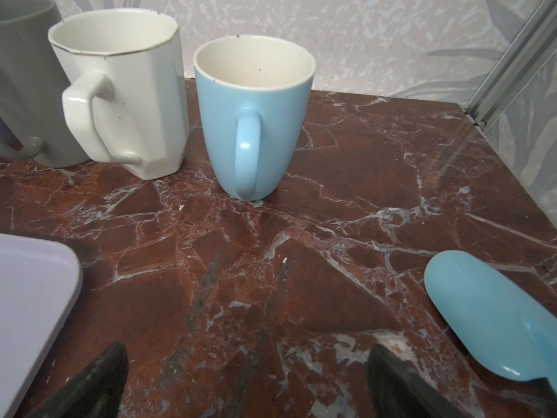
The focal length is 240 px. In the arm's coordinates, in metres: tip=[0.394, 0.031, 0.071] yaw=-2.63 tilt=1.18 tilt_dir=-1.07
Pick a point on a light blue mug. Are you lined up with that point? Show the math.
Light blue mug: at (252, 122)
Spot straight below the gripper: (237, 383)
Gap right in the image ≈ 0.006 m
Gap up in the image ≈ 0.104 m
Image right, in the arm's axes = (cos(yaw), sin(yaw)) = (cos(-2.63), sin(-2.63)) = (-0.872, -0.490)
Image up, in the arm's axes = (-sin(yaw), cos(yaw)) = (0.490, -0.872)
Move = gap right × image right + gap up × image up = 0.006 × (-0.872, -0.490) + 0.104 × (0.490, -0.872) = (0.046, -0.094) m
Goal = tip + move = (0.394, 0.031) + (0.046, -0.094) = (0.440, -0.063) m
Distance to move = √(0.046² + (-0.094)²) = 0.105 m
Lined up (within 0.02 m)? 0.105 ≥ 0.02, so no
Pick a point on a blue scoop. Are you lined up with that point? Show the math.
Blue scoop: at (489, 316)
Spot straight below the gripper: (237, 383)
Gap right in the image ≈ 0.166 m
Gap up in the image ≈ 0.032 m
Image right, in the arm's axes = (cos(yaw), sin(yaw)) = (cos(-2.63), sin(-2.63)) = (-0.872, -0.490)
Image up, in the arm's axes = (-sin(yaw), cos(yaw)) = (0.490, -0.872)
Move = gap right × image right + gap up × image up = 0.166 × (-0.872, -0.490) + 0.032 × (0.490, -0.872) = (-0.129, -0.109) m
Goal = tip + move = (0.394, 0.031) + (-0.129, -0.109) = (0.265, -0.078) m
Distance to move = √((-0.129)² + (-0.109)²) = 0.169 m
Lined up (within 0.02 m)? 0.169 ≥ 0.02, so no
